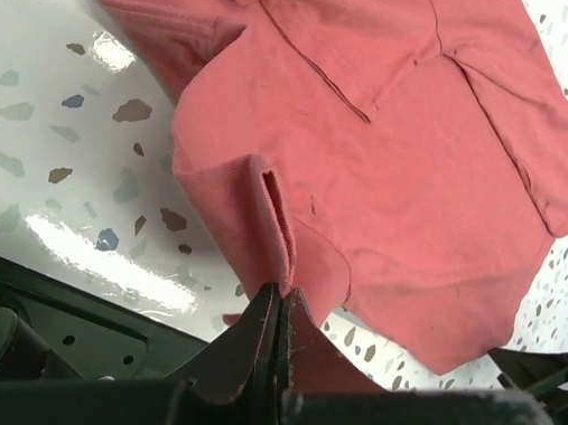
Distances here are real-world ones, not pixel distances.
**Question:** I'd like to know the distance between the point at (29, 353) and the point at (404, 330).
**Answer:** 15.3 inches

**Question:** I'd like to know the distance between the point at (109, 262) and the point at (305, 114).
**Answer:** 6.7 inches

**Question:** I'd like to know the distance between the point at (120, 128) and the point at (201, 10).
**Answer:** 3.4 inches

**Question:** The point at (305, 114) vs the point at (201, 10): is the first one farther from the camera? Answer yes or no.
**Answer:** yes

